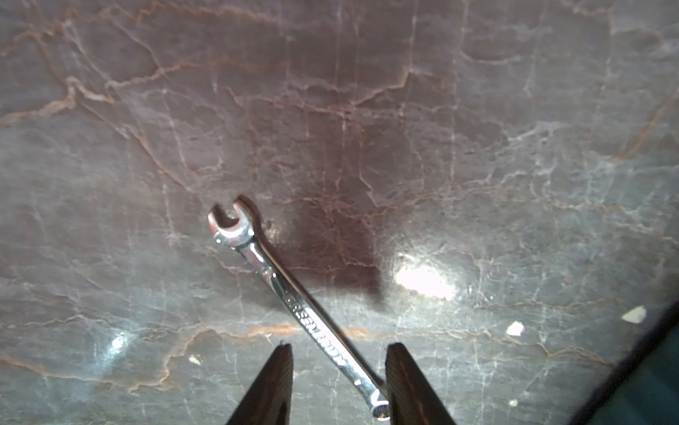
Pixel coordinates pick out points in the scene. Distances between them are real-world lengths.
A straight line from the spot at x=467, y=150 to the spot at x=134, y=326 would be six inches long.
Looking at the spot at x=134, y=326 and the spot at x=543, y=141, what sits nearer the lens is the spot at x=543, y=141.
Comparing the spot at x=50, y=321 with the spot at x=434, y=173, the object at greater depth is the spot at x=50, y=321.
When the spot at x=67, y=68 and the spot at x=57, y=259 are compared by camera distance, the farther is the spot at x=57, y=259.
The estimated depth of the spot at x=467, y=150 from the camera is three inches.
